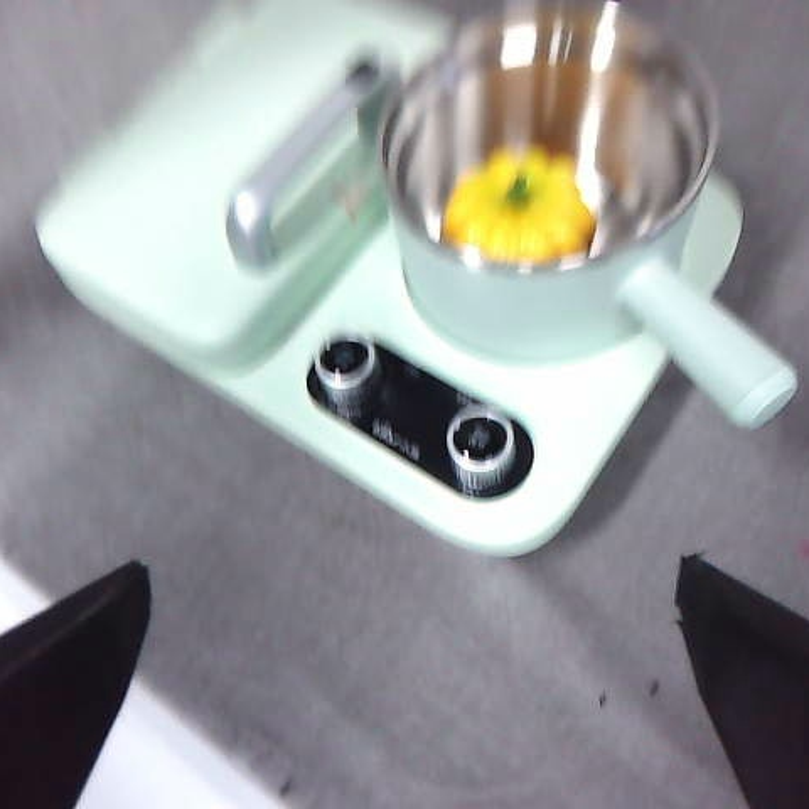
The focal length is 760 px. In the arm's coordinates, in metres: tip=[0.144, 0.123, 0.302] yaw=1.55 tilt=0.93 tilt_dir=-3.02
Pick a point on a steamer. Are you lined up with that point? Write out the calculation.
Steamer: pixel (535, 304)
Where the gripper would land if lowered straight down: (519, 773)
Offset right in the picture ≈ 0.025 m
Offset up in the picture ≈ 0.181 m
Picture right, in the arm's axes = (cos(yaw), sin(yaw)) = (cos(1.55), sin(1.55)) = (0.021, 1.000)
Picture up, in the arm's axes = (-sin(yaw), cos(yaw)) = (-1.000, 0.021)
Move = offset right × picture right + offset up × picture up = 0.025 × (0.021, 1.000) + 0.181 × (-1.000, 0.021) = (-0.180, 0.029) m
Goal = tip + move = (0.144, 0.123) + (-0.180, 0.029) = (-0.036, 0.152) m
Length of the move = √((-0.180)² + 0.029²) = 0.182 m
Lined up (within 0.02 m)? 0.182 ≥ 0.02, so no
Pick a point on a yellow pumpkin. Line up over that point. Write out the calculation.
Yellow pumpkin: pixel (518, 203)
Where the gripper would land if lowered straight down: (519, 773)
Offset right in the picture ≈ 0.022 m
Offset up in the picture ≈ 0.247 m
Picture right, in the arm's axes = (cos(yaw), sin(yaw)) = (cos(1.55), sin(1.55)) = (0.021, 1.000)
Picture up, in the arm's axes = (-sin(yaw), cos(yaw)) = (-1.000, 0.021)
Move = offset right × picture right + offset up × picture up = 0.022 × (0.021, 1.000) + 0.247 × (-1.000, 0.021) = (-0.247, 0.027) m
Goal = tip + move = (0.144, 0.123) + (-0.247, 0.027) = (-0.103, 0.150) m
Length of the move = √((-0.247)² + 0.027²) = 0.248 m
Already lined up (within 0.02 m)? 0.248 ≥ 0.02, so no
